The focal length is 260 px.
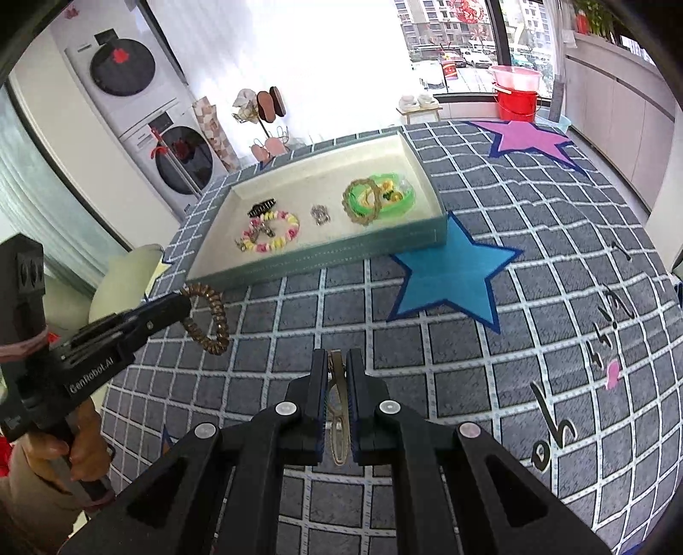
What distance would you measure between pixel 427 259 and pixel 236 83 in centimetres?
207.4

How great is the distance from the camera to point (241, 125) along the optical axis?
1679mm

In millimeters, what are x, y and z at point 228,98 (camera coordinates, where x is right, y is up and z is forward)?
(-811, 1475, 1490)

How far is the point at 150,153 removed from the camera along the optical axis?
42.28 inches

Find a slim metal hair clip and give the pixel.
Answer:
(337, 410)

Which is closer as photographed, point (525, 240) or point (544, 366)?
point (544, 366)

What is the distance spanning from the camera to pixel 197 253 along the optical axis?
0.304m

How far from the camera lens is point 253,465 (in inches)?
2.05

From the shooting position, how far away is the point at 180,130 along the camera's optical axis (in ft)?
4.134

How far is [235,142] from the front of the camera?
1.805 m

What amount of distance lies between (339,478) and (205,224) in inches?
17.17

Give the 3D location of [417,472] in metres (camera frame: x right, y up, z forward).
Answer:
(0.020, -0.043, 0.049)

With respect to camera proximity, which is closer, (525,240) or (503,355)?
(503,355)

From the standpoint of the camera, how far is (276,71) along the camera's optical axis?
51.03 inches

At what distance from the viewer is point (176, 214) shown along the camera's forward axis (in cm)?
134.2

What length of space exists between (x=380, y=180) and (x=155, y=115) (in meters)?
1.661

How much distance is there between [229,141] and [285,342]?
2188mm
